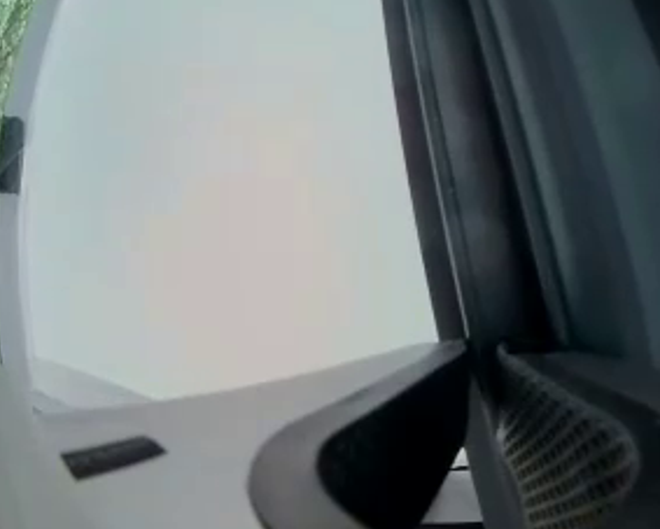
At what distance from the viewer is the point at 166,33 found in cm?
36.4

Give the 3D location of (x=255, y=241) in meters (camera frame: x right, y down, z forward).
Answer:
(-0.061, -0.018, 0.308)

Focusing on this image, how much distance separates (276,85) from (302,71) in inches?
1.00

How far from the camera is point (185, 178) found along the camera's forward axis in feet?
1.117

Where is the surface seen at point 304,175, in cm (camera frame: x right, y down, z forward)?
(-2.2, -6.7, 27.8)

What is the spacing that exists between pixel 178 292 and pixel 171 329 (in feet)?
0.113

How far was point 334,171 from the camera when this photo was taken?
265 mm

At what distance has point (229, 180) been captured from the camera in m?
0.310

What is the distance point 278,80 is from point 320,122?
60 mm

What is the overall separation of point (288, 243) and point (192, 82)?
19.2 cm

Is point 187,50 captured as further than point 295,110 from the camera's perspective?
Yes

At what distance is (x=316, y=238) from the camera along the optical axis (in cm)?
27.9

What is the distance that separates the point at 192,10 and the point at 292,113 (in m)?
0.208

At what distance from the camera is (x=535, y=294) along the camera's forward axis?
96 millimetres

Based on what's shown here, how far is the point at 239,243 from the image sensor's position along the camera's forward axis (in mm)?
318

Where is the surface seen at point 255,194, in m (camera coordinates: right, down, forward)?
(-0.062, -0.055, 0.300)

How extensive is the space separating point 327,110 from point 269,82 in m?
0.066

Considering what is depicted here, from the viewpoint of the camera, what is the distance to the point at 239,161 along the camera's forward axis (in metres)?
0.302

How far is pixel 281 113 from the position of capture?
0.283 m
